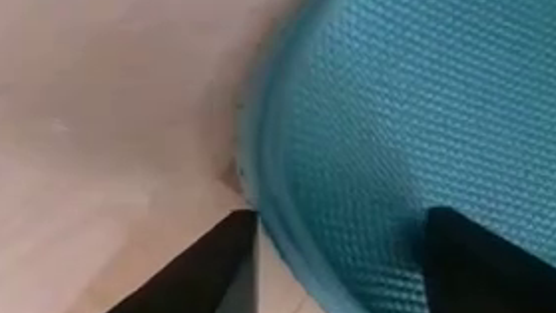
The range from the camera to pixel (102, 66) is 0.110 metres.
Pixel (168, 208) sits 0.115 metres from the camera.
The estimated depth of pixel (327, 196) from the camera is 0.108 metres.
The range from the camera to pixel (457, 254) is 0.088 metres.
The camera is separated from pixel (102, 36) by 0.109 metres.
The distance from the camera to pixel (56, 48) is 0.108 metres.
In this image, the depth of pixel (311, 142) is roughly 0.107 metres.
